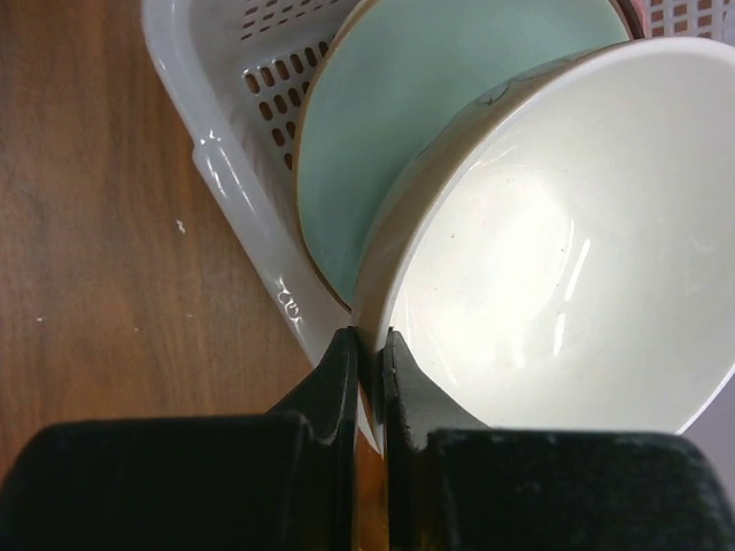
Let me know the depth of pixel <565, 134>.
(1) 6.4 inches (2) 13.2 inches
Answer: 1
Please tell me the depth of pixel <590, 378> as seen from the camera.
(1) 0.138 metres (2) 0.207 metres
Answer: 2
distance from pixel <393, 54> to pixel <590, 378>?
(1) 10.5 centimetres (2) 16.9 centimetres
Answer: 2
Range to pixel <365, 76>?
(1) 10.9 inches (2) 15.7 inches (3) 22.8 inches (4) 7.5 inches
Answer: 4
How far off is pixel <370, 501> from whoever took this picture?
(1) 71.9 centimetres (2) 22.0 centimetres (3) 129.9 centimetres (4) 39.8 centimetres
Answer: 4
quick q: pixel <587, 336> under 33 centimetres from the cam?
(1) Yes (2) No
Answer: 1
